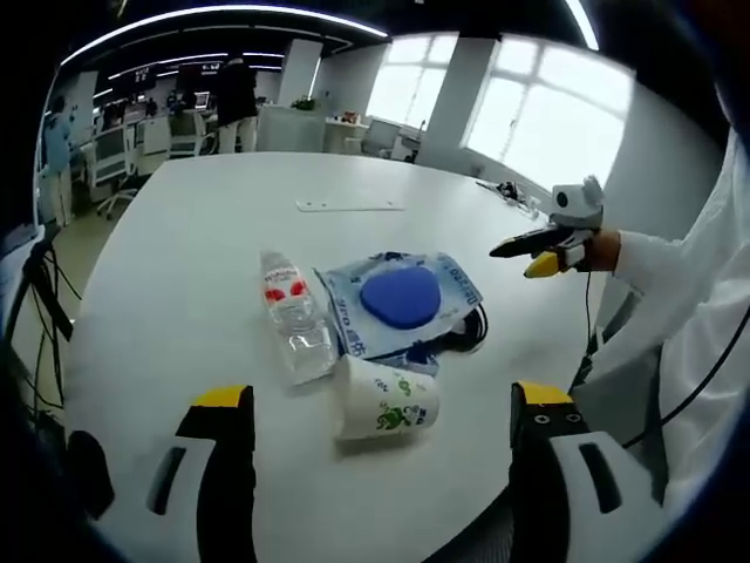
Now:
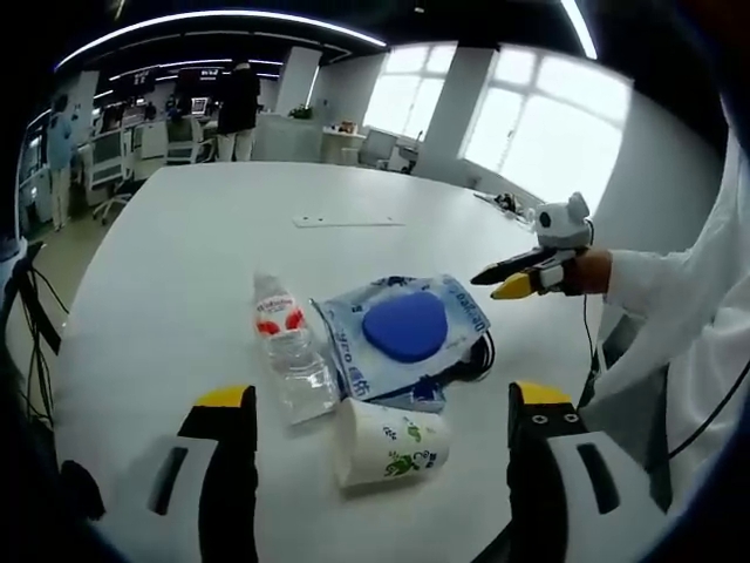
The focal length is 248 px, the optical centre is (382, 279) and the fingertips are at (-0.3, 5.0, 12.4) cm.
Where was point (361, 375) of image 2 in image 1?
[358, 338]
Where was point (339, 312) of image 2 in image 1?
[339, 281]
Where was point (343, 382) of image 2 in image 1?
[342, 344]
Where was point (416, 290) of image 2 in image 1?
[411, 265]
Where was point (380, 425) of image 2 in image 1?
[372, 378]
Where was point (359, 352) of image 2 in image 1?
[356, 317]
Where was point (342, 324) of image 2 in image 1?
[342, 292]
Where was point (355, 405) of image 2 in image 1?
[351, 361]
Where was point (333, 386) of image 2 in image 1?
[333, 348]
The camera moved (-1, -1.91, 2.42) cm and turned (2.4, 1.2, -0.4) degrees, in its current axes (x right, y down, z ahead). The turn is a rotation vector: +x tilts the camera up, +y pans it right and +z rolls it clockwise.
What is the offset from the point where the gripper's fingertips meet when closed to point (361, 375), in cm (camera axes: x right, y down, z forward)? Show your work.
In image 1: (358, 338)
Lens distortion: too large to triangulate
Estimated depth ≈ 21.1 cm
Right of the camera ≈ -1.9 cm
Down from the camera ≈ 8.7 cm
Offset = (right, down, depth) - fingertips = (-1.9, 8.7, 21.1) - (-0.3, 5.0, 12.4) = (-1.6, 3.7, 8.7) cm
Would closing now pinch that exact spot? no
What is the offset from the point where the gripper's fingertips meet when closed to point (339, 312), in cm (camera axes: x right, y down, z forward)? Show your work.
In image 1: (339, 281)
Lens distortion: small
Corrected for the turn = (339, 281) rotated by (-2.4, -1.2, 0.4) degrees = (334, 291)
Parallax in y = 291 - 312 = -21 px
Pixels from centre = 291 - 279 = 12 px
Depth = (focal length * move down - pixels from centre * move ahead) / parallax = (248 * (-1.91) - 12 * 2.42) / (-21) = (-473.68 - 29.04) / (-21) = -502.72 / (-21) = 23.9 cm
Right of the camera = (x - centre x) * depth / focal length = (339 - 382) * 23.9 / 248 = -4.1 cm
Down from the camera = (y - centre y) * depth / focal length = (312 - 279) * 23.9 / 248 = 3.2 cm
Offset = (right, down, depth) - fingertips = (-4.1, 3.2, 23.9) - (-0.3, 5.0, 12.4) = (-3.8, -1.8, 11.5) cm
Would closing now pinch that exact spot? no
